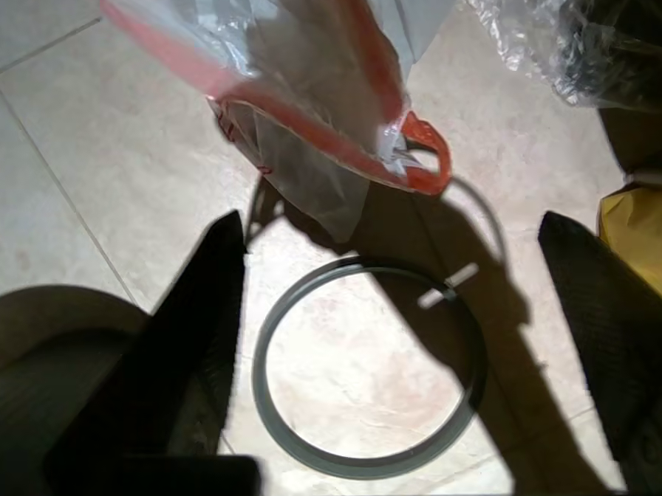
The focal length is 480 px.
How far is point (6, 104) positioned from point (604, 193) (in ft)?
1.989

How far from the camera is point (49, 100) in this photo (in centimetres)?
45.9

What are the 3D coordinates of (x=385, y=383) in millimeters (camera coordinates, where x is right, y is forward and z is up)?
(62, 535, -153)

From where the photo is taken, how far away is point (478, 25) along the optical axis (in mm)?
454

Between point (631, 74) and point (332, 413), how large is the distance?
1.519 feet

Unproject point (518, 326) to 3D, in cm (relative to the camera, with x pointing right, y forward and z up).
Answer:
(21.1, 52.3, -8.9)

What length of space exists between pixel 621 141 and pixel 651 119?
3.7 cm

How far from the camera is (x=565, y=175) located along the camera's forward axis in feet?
1.616

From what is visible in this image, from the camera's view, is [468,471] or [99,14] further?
[468,471]

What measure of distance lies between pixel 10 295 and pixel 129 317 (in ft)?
0.385

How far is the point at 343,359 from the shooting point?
52.6 centimetres

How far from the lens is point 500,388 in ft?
1.769

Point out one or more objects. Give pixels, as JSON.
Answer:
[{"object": "bag", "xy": [301, 72]}]

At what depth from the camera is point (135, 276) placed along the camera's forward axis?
0.499 metres

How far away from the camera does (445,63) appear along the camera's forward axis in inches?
18.17

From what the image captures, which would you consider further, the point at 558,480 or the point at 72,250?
the point at 558,480

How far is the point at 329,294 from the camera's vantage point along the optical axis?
0.509 metres
